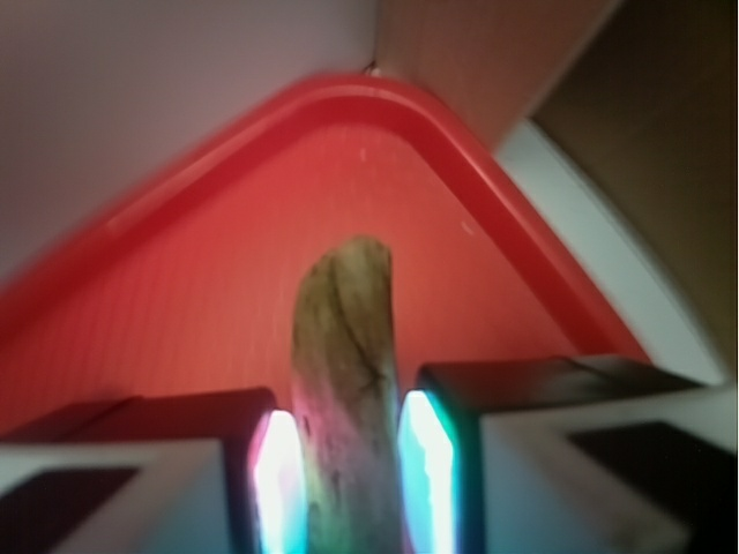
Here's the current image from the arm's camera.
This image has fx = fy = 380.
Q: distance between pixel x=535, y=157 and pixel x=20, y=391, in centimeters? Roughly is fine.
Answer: Around 26 cm
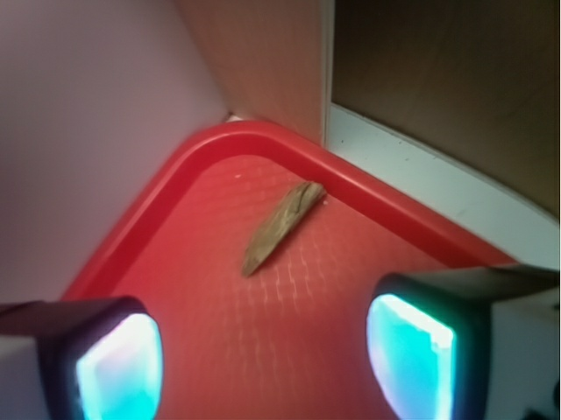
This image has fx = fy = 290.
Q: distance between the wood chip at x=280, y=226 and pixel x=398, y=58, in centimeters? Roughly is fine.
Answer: Around 11 cm
